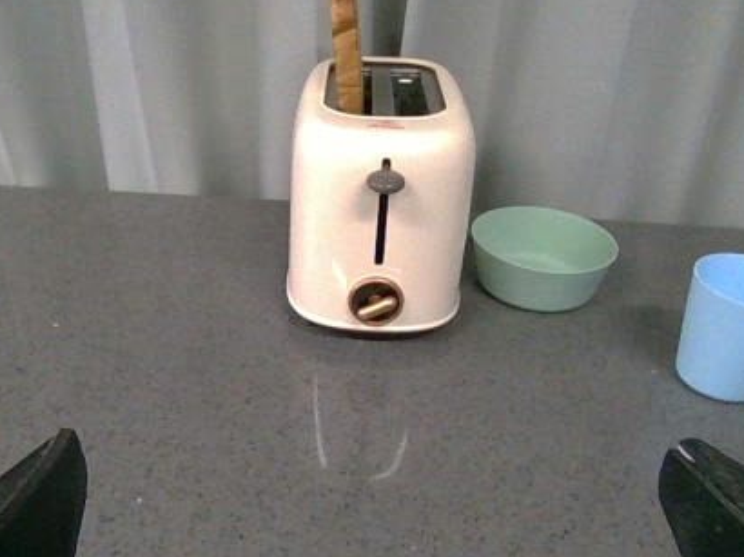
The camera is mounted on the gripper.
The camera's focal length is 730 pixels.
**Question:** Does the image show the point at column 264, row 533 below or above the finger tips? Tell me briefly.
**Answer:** The point at column 264, row 533 appears below the finger tips in the image.

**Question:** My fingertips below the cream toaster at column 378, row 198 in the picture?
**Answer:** Yes.

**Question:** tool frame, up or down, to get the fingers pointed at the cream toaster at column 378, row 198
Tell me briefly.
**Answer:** Go down.

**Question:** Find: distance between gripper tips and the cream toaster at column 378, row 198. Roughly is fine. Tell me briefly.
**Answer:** Distance is 393 mm.

